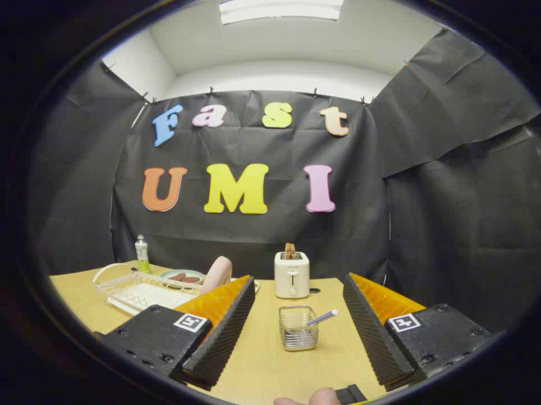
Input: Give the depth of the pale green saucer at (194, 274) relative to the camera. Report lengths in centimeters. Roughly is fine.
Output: Around 74 cm.
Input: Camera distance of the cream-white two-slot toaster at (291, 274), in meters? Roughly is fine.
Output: Around 0.55 m.
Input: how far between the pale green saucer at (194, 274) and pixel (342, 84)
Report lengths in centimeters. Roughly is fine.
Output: Around 182 cm.
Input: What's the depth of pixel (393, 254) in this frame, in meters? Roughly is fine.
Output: Around 0.80 m.
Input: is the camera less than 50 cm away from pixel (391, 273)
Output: No.
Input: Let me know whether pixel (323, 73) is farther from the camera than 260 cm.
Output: No.
